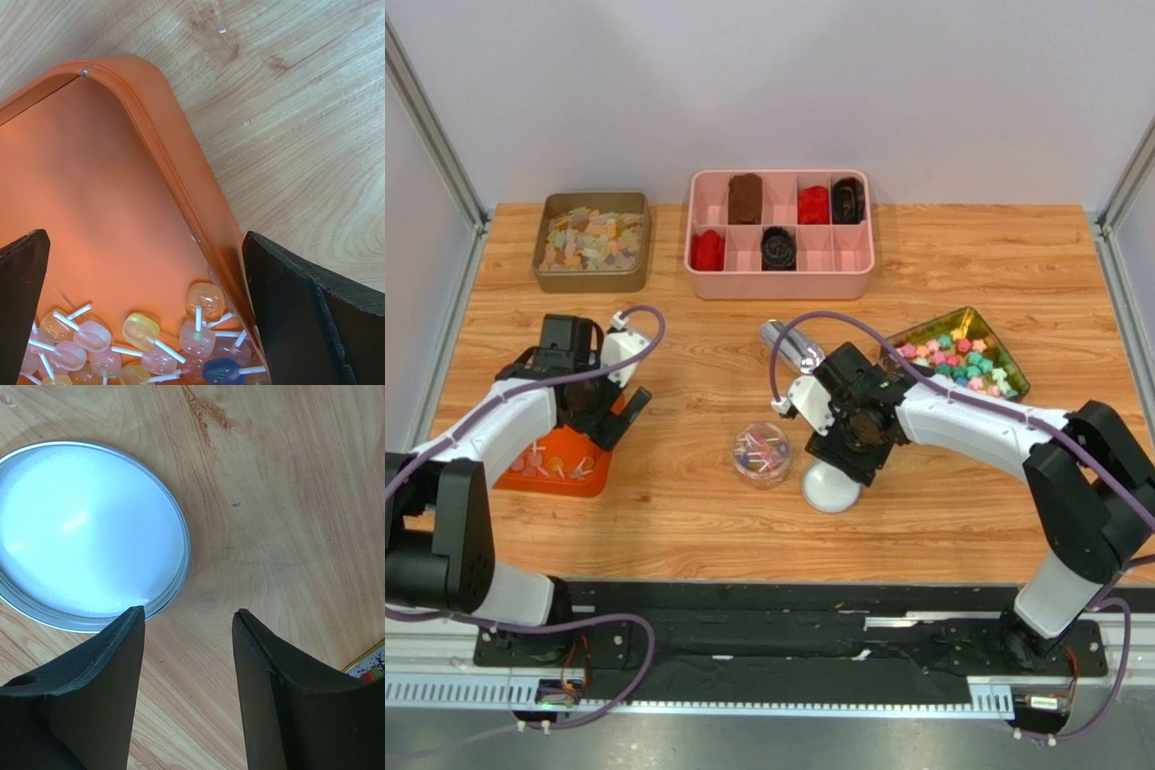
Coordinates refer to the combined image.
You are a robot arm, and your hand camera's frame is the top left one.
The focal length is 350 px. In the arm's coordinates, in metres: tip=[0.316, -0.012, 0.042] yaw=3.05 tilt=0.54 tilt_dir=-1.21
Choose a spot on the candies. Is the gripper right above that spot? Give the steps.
Candies: at (138, 338)
Going straight down, the gripper lands at: (162, 210)
Error right in the picture ≈ -0.012 m
Error up in the picture ≈ -0.088 m
Picture right, in the arm's axes = (cos(yaw), sin(yaw)) = (cos(3.05), sin(3.05)) = (-0.996, 0.091)
Picture up, in the arm's axes = (-sin(yaw), cos(yaw)) = (-0.091, -0.996)
Move = error right × picture right + error up × picture up = -0.012 × (-0.996, 0.091) + (-0.088) × (-0.091, -0.996) = (0.020, 0.087) m
New position = tip + move = (0.316, -0.012) + (0.020, 0.087) = (0.336, 0.075) m
Distance to move = √(0.020² + 0.087²) = 0.089 m
Lined up (within 0.02 m)? 0.089 ≥ 0.02, so no
